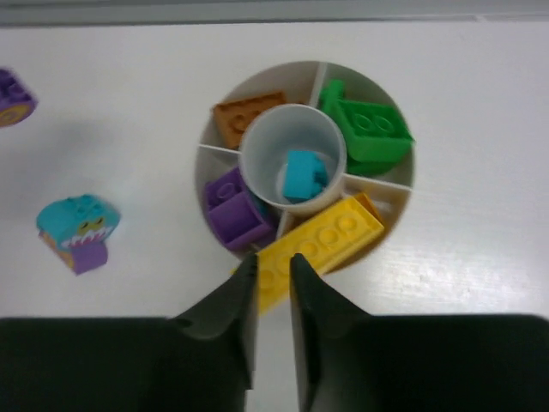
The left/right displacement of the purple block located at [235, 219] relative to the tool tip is 24mm to the left.
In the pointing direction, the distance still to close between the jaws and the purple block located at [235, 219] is 61mm.
